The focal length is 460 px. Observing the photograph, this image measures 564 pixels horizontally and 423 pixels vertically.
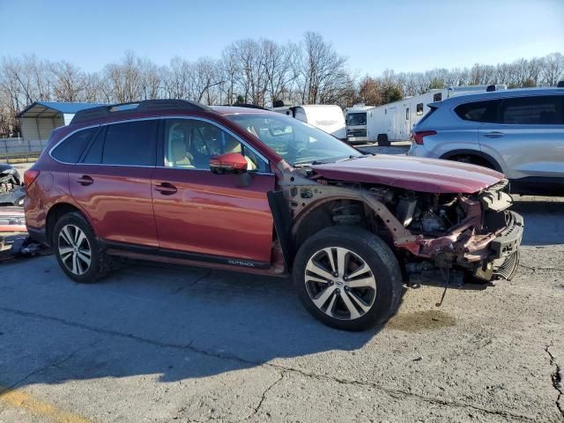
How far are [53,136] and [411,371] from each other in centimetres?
484

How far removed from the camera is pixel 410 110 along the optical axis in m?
25.3

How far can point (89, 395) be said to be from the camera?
2994mm

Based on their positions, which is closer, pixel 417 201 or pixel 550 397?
pixel 550 397

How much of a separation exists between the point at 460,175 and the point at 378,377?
1.71 m

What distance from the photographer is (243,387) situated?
298 centimetres

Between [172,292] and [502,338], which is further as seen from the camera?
[172,292]

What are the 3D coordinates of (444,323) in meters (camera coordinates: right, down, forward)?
(1.31, 0.91, 3.71)

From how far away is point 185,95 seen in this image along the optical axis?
225ft

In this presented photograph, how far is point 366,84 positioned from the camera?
215ft

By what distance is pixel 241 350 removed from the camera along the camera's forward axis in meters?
3.48

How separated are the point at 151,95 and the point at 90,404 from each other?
2851 inches

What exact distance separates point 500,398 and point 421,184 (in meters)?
1.44

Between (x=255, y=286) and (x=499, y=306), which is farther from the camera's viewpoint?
(x=255, y=286)

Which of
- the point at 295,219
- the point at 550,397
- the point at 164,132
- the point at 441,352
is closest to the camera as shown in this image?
the point at 550,397

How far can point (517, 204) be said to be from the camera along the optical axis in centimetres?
822

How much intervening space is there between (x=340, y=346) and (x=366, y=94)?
211 ft

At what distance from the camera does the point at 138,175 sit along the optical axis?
4.59 meters

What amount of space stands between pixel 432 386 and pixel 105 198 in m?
3.64

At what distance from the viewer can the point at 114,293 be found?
491 cm

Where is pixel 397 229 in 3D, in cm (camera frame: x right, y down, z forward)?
(85, 13, 337)

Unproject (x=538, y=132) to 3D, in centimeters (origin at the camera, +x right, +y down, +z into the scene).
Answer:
(383, -118, 687)

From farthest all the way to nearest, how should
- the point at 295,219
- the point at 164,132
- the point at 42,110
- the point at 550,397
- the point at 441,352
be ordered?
the point at 42,110
the point at 164,132
the point at 295,219
the point at 441,352
the point at 550,397
